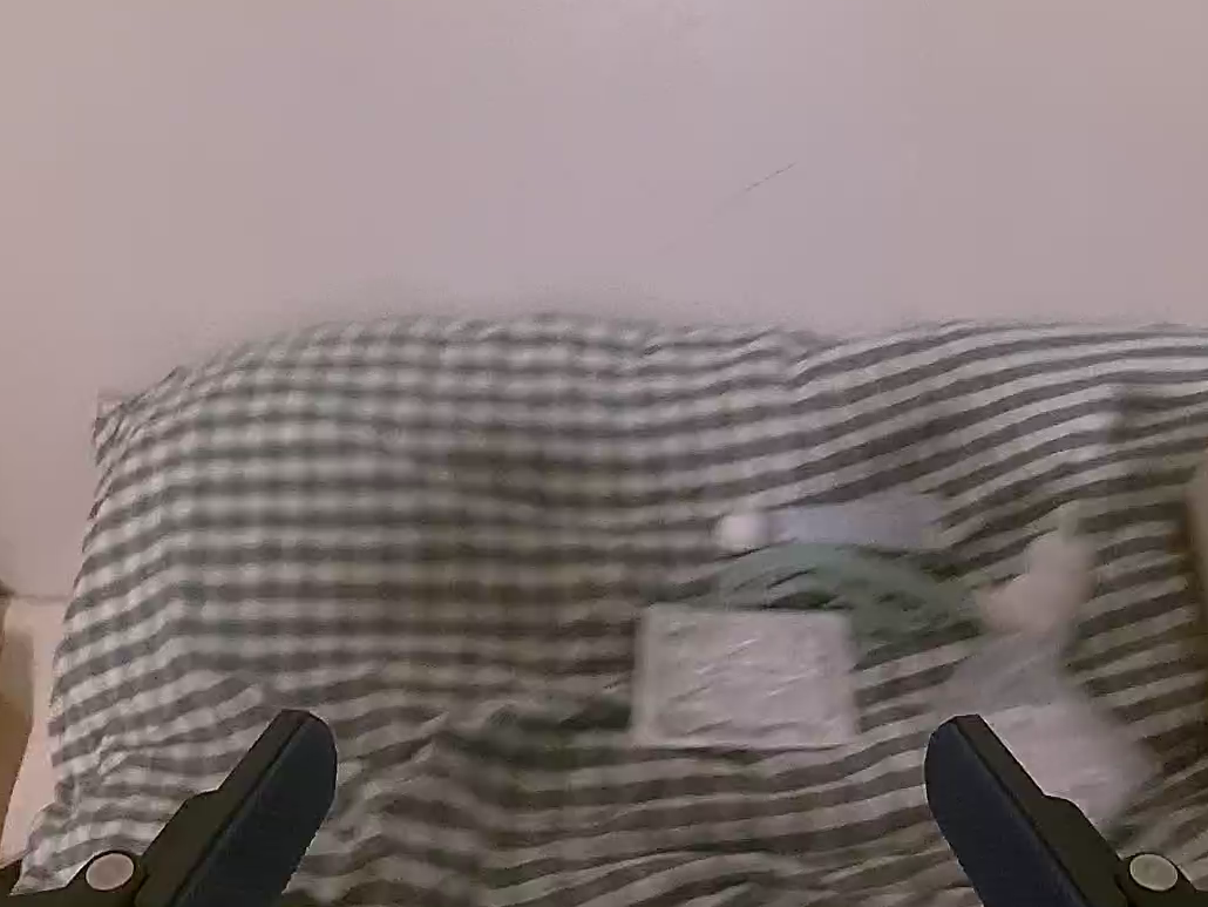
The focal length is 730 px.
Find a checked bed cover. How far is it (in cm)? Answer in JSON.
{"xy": [542, 884], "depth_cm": 23.4}
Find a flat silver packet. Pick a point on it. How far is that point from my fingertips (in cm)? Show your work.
Where the fingertips would meet: at (639, 695), depth ≈ 13.1 cm
Flat silver packet: at (747, 678), depth ≈ 30.6 cm
Forward = object depth − fingertip depth = 30.6 − 13.1 = 17.5 cm
Right of the fingertips ≈ 4.6 cm
Down from the fingertips ≈ 4.0 cm
Total distance = √(forward² + right² + down²) = √(17.5² + 4.6² + 4.0²) = 18.5 cm
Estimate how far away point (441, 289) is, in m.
0.379
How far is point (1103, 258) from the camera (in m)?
0.389
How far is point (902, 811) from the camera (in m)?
0.253
